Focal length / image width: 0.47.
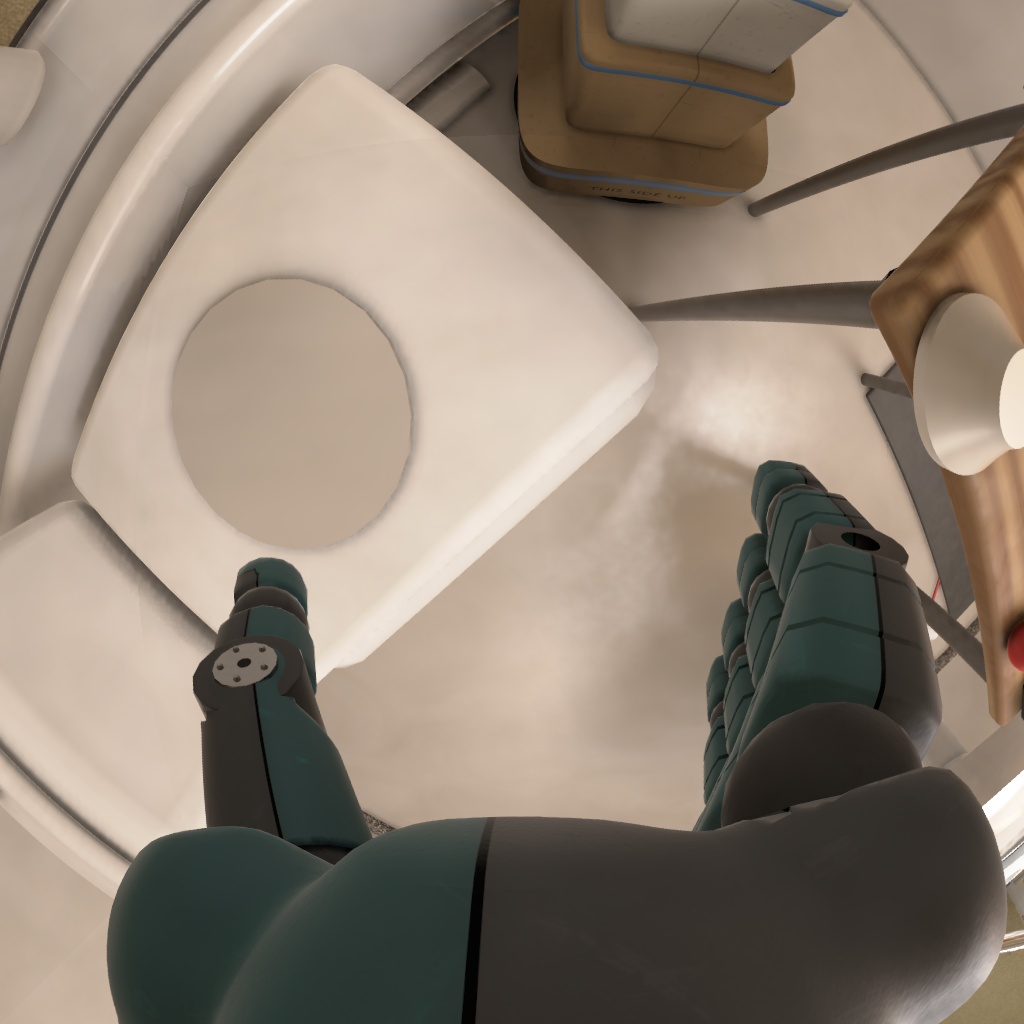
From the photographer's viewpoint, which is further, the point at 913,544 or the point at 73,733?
the point at 913,544

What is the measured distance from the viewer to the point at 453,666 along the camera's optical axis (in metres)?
1.37

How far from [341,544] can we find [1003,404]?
62.7 cm

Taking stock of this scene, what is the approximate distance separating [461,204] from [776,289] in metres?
0.32

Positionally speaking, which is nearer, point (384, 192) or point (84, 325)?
point (384, 192)

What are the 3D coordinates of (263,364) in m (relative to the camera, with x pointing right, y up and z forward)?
(-0.275, 0.163, 0.465)

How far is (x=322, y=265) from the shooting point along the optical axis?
17.21 inches

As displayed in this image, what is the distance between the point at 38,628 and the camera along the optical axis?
1.314 ft

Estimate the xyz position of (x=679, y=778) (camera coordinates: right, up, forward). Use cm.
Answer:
(64.8, -103.1, 158.1)

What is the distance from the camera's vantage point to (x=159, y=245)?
524 mm

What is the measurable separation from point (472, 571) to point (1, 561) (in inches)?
41.47

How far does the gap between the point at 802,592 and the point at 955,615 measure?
2133 mm

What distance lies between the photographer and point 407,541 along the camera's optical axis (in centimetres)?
55.4

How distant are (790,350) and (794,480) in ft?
3.72

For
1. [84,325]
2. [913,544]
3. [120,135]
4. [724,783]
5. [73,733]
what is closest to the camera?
[724,783]

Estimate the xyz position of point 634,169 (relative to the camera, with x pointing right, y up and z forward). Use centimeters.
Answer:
(22.7, 63.5, 71.2)

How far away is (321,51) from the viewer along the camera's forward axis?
0.42 metres

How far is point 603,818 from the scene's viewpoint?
5.519ft

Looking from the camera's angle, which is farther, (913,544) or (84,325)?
(913,544)

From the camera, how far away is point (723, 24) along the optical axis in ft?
1.07

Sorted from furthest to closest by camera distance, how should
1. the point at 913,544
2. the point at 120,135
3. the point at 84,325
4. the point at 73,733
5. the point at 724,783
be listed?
the point at 913,544 > the point at 120,135 > the point at 84,325 > the point at 73,733 > the point at 724,783

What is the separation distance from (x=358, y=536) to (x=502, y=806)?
5.191 feet

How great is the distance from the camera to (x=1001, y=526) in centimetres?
23.2
